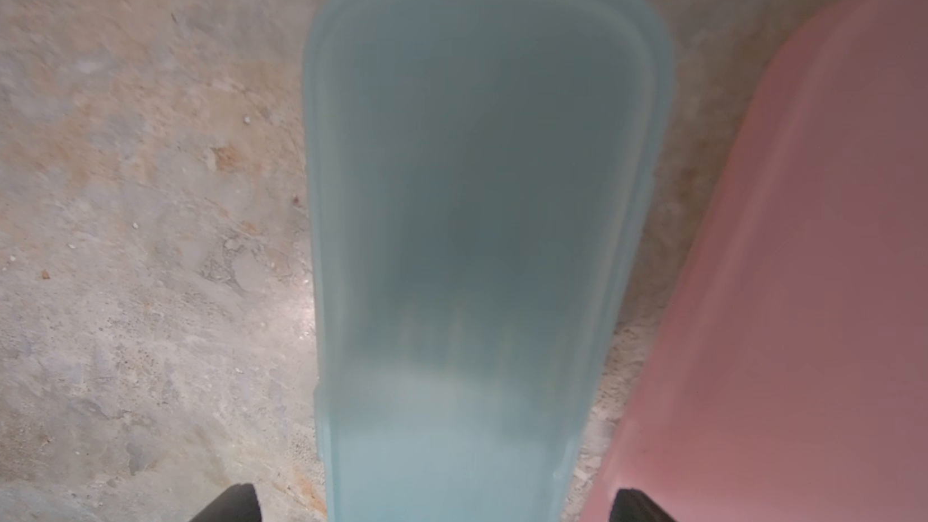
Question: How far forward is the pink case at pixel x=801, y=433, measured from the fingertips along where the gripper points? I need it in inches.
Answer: 0.5 in in the pointing direction.

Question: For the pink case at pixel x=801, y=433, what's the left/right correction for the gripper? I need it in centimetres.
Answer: From here, 9.9 cm right.

